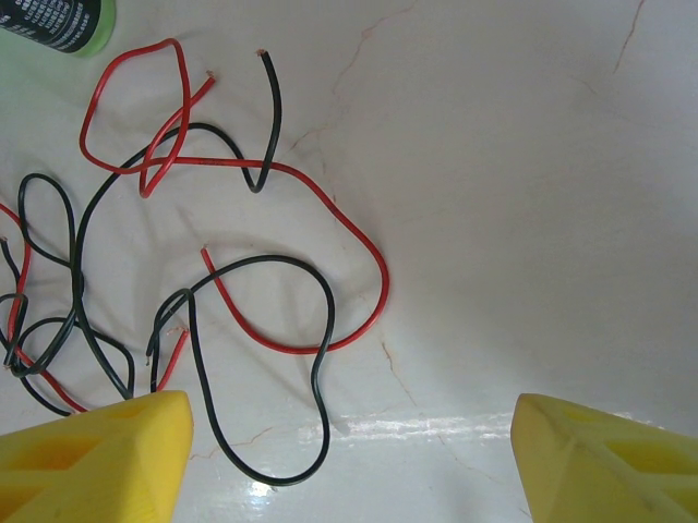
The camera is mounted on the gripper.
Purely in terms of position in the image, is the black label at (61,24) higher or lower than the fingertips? The black label at (61,24) is higher in the image.
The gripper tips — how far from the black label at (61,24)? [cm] That's about 26.0 cm.
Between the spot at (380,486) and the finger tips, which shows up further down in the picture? The spot at (380,486) is further down in the picture.
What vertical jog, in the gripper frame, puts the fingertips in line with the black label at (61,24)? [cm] It's 8.4 cm up.
